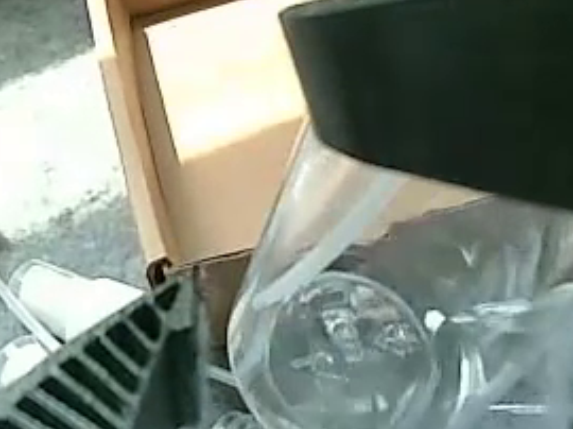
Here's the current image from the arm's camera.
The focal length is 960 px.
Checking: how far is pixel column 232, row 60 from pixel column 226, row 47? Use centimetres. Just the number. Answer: 0.7
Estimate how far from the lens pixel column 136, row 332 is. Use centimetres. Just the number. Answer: 12.0
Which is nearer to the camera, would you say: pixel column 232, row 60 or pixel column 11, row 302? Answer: pixel column 11, row 302
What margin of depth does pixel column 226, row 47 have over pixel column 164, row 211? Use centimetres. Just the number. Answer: 6.1
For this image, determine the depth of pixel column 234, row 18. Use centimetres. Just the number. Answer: 34.8
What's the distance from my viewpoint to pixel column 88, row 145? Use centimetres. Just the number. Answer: 31.8
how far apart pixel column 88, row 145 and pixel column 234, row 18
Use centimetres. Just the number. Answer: 7.5
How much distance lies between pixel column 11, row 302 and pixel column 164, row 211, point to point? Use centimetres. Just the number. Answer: 5.3
